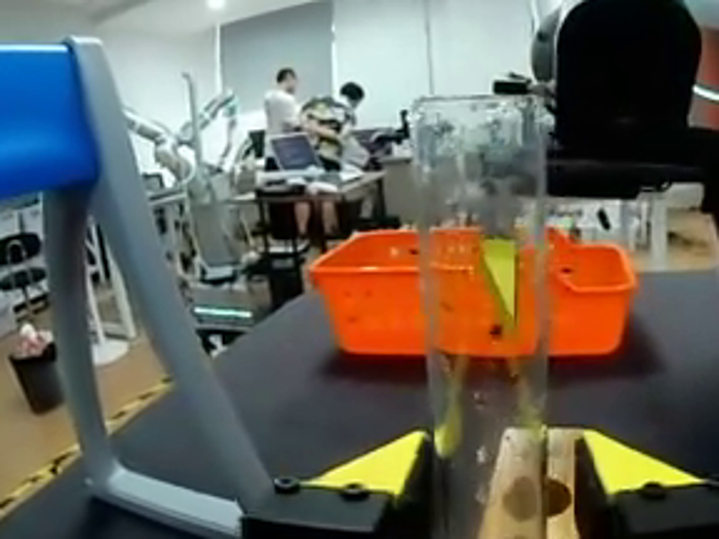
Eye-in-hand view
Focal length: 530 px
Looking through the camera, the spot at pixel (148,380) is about 237.7 cm away.
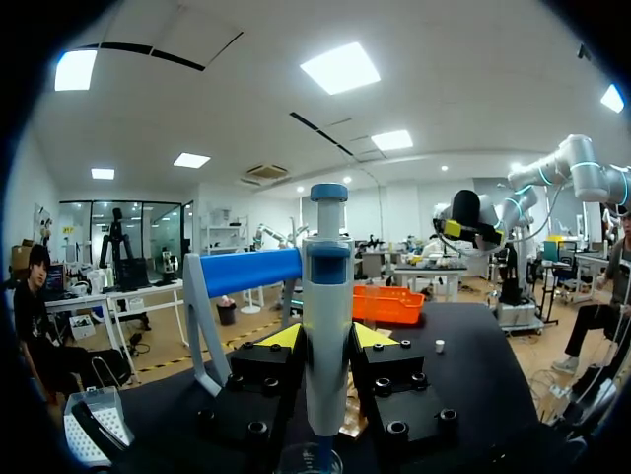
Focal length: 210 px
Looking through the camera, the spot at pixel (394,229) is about 519.3 cm away.
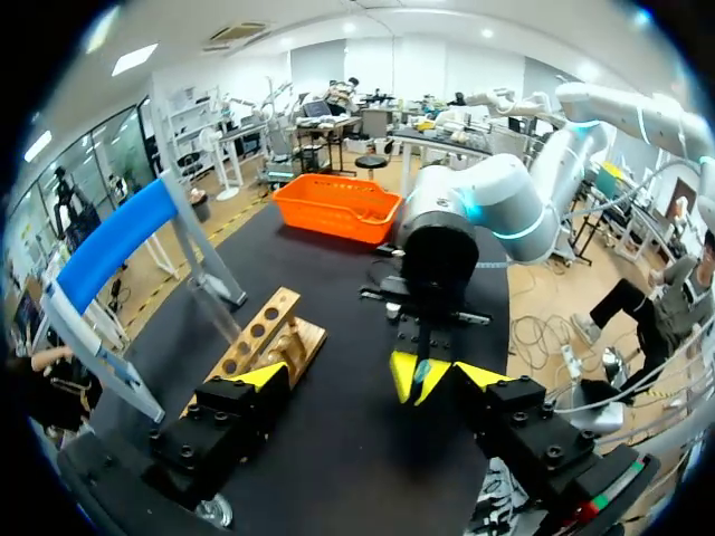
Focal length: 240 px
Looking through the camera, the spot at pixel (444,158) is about 272.6 cm away.
